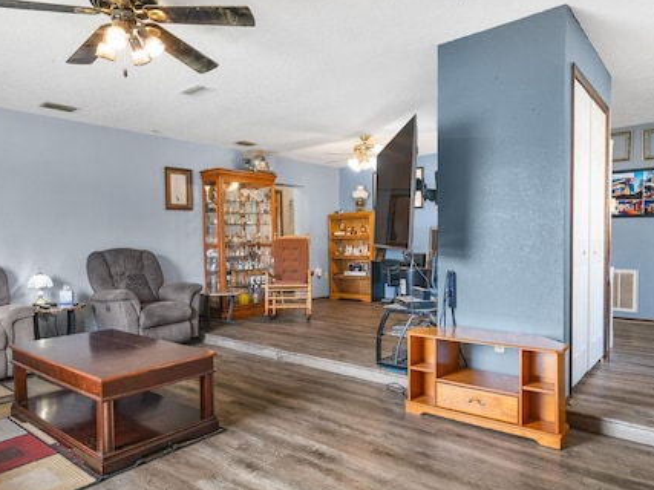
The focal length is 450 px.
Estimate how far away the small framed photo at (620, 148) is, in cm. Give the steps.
Endpoints: (620, 130), (622, 162)
Actual span ≈ 39.2 cm
Span in the image = √((622 − 620)² + (162 − 130)²) = 32 px
Distance = focal length × actual span ÷ span in the image = 450 × 39.2 ÷ 32 = 551.2 cm
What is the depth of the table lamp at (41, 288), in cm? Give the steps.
Endpoints: (39, 271), (39, 305)
Actual span ≈ 34.5 cm
Span in the image = 305 − 271 = 34 px
Distance = focal length × actual span ÷ span in the image = 450 × 34.5 ÷ 34 = 456.6 cm
